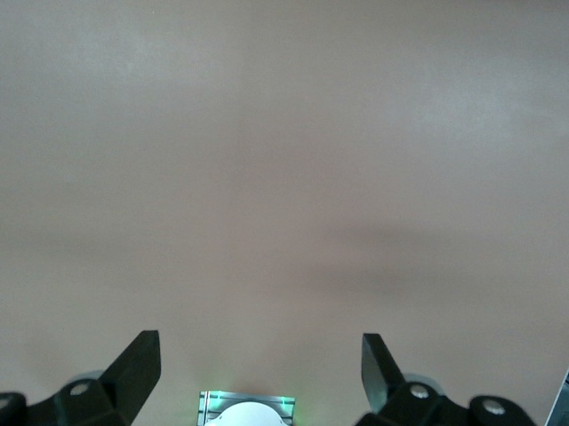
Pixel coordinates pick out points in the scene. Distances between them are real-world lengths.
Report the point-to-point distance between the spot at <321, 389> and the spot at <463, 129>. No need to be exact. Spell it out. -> Fifty-seven centimetres.
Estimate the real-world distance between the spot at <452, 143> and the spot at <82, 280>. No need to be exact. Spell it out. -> Seventy-one centimetres.
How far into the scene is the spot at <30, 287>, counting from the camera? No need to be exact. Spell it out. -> Sixty-two centimetres.
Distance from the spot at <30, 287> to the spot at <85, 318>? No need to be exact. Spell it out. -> Eleven centimetres.
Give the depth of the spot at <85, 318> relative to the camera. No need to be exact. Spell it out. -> Sixty-four centimetres.
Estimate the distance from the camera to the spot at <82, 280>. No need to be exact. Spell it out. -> Sixty-two centimetres.
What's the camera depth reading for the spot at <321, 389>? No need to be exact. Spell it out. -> Seventy-one centimetres.
